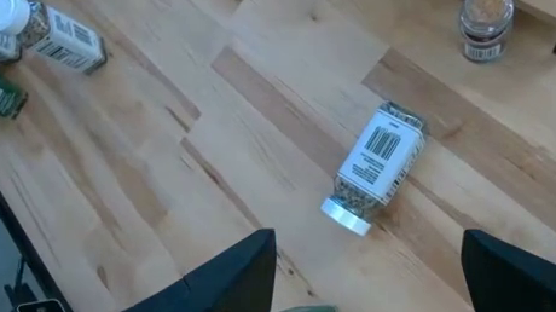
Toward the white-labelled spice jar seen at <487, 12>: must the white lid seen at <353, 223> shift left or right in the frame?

Right

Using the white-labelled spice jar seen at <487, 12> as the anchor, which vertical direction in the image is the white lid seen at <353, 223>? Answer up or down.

Down

